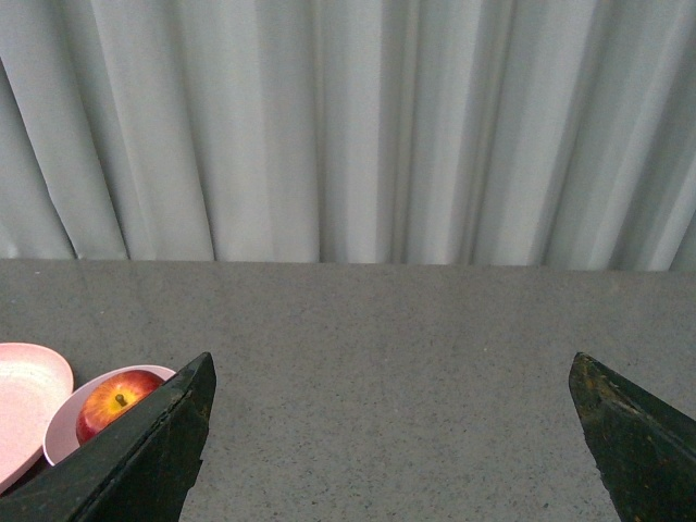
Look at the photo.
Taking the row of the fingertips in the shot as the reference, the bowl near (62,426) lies below it.
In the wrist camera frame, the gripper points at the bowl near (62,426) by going down.
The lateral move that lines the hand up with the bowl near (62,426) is 0.27 metres to the left.
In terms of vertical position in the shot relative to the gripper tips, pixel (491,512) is further down.
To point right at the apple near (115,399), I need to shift 0.20 metres to the left and 0.21 metres down.
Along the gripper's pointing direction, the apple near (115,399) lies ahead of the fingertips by 0.18 metres.
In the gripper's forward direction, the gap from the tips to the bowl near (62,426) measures 0.19 metres.
